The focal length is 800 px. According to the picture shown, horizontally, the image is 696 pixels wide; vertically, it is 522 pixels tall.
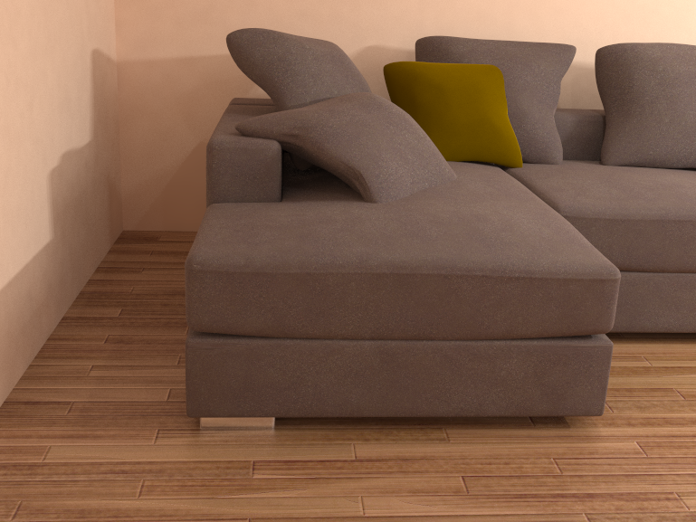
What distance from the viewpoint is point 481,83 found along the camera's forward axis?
11.7 ft

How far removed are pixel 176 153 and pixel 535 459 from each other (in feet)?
8.61

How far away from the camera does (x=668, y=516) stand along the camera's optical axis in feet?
6.87

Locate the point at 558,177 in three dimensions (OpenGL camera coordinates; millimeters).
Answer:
(885, 350, -3346)

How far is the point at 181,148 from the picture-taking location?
4202 mm

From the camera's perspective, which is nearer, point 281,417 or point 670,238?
point 281,417

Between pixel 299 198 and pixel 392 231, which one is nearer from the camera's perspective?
pixel 392 231

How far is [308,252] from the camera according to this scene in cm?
228

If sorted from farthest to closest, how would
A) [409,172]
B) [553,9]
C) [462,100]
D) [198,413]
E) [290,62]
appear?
1. [553,9]
2. [462,100]
3. [290,62]
4. [409,172]
5. [198,413]

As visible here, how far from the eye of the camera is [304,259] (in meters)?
2.26

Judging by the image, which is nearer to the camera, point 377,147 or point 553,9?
point 377,147

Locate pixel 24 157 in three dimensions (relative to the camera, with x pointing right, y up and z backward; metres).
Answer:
(-1.07, 0.34, -2.65)

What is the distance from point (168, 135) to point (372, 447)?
7.87ft

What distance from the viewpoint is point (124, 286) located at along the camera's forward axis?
3520mm

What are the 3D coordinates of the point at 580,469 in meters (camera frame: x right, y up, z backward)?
(0.66, -0.59, -2.28)

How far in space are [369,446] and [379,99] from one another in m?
1.37

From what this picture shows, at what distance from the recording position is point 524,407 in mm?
2440

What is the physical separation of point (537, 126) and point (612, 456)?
1770 mm

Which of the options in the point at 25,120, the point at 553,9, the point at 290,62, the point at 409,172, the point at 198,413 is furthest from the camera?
the point at 553,9

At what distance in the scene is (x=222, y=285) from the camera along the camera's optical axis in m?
2.24

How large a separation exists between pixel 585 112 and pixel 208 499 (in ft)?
8.95

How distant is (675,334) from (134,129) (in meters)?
2.78

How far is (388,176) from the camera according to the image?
2756 mm
